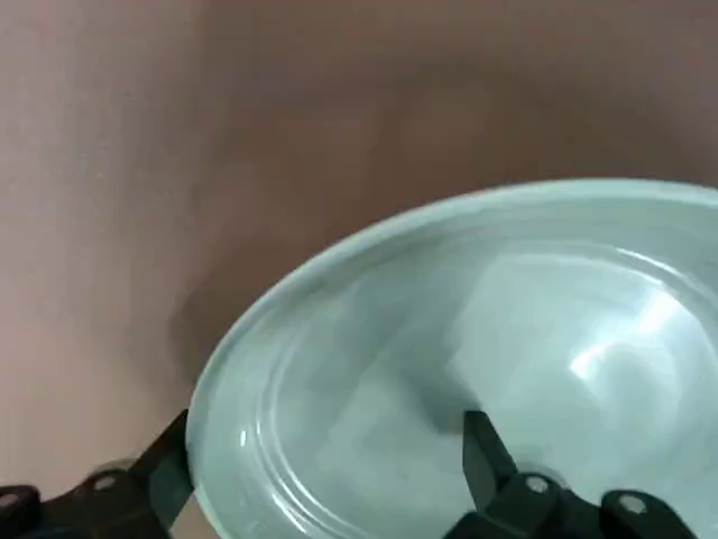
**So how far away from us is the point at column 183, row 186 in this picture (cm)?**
11.6

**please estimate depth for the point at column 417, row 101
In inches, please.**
4.0

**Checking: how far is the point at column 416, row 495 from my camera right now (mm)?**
155

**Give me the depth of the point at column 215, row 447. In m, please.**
0.134

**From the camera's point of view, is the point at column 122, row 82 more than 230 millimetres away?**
no

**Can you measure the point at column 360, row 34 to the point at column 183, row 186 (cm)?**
5.9

